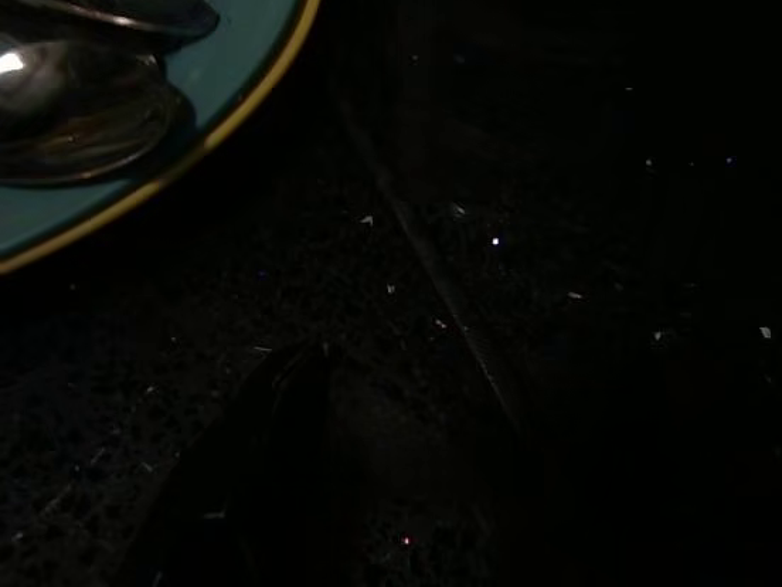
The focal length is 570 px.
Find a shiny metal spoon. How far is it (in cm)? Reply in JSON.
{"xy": [87, 108], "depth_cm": 12.2}
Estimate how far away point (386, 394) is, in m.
0.12
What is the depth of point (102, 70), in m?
0.12
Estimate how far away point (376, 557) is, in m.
0.10
